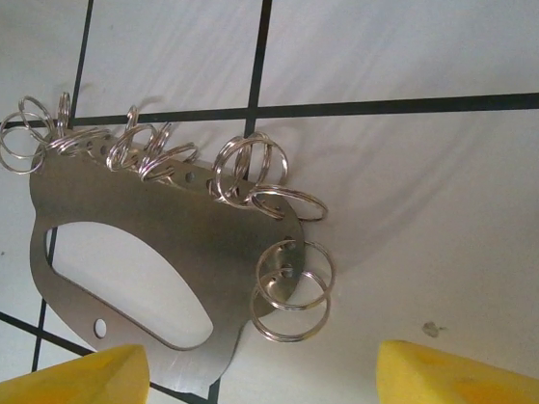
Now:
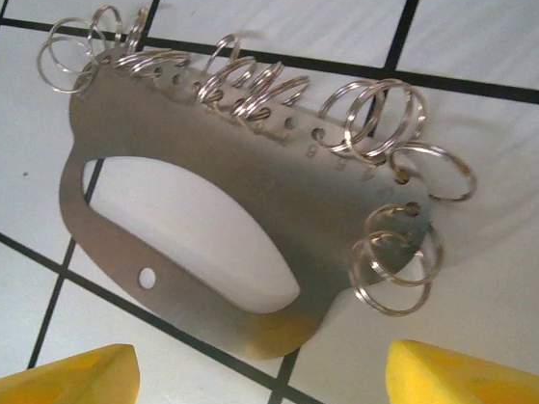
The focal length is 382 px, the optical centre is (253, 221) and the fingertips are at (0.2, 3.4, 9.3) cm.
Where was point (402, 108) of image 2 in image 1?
[262, 156]
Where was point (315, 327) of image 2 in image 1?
[231, 355]
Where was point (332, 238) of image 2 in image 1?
[232, 276]
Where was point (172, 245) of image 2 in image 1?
[115, 296]
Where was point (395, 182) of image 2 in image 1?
[274, 219]
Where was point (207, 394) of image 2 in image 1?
out of view
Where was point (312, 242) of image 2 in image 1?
[218, 282]
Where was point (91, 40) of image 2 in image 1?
[31, 128]
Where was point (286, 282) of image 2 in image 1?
[202, 319]
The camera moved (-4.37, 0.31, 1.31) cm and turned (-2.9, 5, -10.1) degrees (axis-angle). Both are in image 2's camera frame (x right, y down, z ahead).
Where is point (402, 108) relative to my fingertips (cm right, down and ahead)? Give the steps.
Match in image 1: (262, 156)
Lens distortion: small
With the camera's turn undone = (262, 156) rotated by (2.9, -5, 10.1) degrees = (242, 136)
Disparity in x = 242 - 402 = -160 px
Pixels from centre = 242 - 253 = -11 px
Depth = (focal length * move right - pixels from centre * move ahead) / disparity = (382 * (-4.37) - (-11) * 1.31) / (-160) = (-1669.34 - (-14.41)) / (-160) = -1654.93 / (-160) = 10.3 cm
Right of the camera = (x - centre x) * depth / focal length = (402 - 253) * 10.3 / 382 = 4.0 cm
Down from the camera = (y - centre y) * depth / focal length = (108 - 221) * 10.3 / 382 = -3.0 cm
Offset = (right, down, depth) - fingertips = (4.0, -3.0, 10.3) - (0.2, 3.4, 9.3) = (3.8, -6.4, 1.0) cm
Between the fingers? no
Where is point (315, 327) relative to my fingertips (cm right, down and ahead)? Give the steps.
Match in image 1: (231, 355)
Lens distortion: small
With the camera's turn undone = (231, 355) rotated by (2.9, -5, 10.1) degrees = (177, 326)
Disparity in x = 177 - 315 = -138 px
Pixels from centre = 177 - 253 = -76 px
Depth = (focal length * move right - pixels from centre * move ahead) / disparity = (382 * (-4.37) - (-76) * 1.31) / (-138) = (-1669.34 - (-99.56)) / (-138) = -1569.78 / (-138) = 11.4 cm
Right of the camera = (x - centre x) * depth / focal length = (315 - 253) * 11.4 / 382 = 1.9 cm
Down from the camera = (y - centre y) * depth / focal length = (327 - 221) * 11.4 / 382 = 3.2 cm
Offset = (right, down, depth) - fingertips = (1.9, 3.2, 11.4) - (0.2, 3.4, 9.3) = (1.7, -0.2, 2.1) cm
Between the fingers? no
